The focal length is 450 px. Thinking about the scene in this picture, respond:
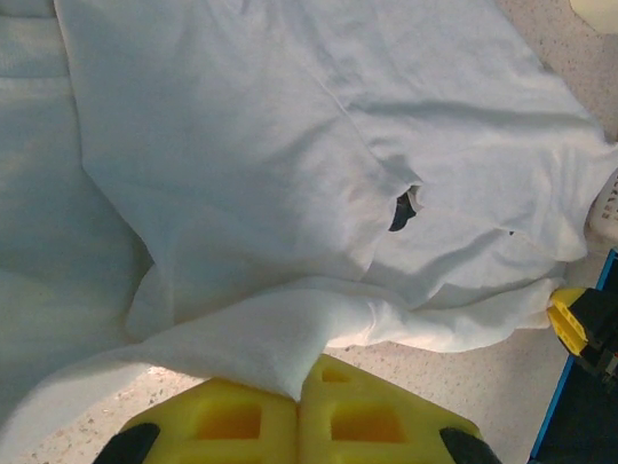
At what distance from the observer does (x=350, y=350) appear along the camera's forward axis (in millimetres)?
336

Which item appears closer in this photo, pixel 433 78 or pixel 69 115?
pixel 69 115

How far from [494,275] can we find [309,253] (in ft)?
0.859

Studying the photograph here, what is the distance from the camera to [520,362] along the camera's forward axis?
1.891 ft

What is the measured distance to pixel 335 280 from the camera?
28.1 centimetres

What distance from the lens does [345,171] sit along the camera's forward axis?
0.272 m

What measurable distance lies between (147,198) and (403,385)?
0.295 m

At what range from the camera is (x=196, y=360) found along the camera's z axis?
83 mm

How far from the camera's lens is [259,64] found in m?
0.218

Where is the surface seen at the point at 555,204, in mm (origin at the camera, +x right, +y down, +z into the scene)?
(272, -31, 499)

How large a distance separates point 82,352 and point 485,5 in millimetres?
344

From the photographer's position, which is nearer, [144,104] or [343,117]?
[144,104]

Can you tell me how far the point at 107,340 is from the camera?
0.209 metres

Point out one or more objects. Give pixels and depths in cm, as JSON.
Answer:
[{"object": "t-shirt", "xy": [247, 170], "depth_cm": 23.2}]

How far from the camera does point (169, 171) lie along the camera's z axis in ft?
0.671

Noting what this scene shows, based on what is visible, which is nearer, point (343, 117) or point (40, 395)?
point (40, 395)

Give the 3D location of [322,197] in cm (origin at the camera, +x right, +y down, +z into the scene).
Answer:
(0.8, -2.1, 26.7)

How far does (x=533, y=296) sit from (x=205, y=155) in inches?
17.04
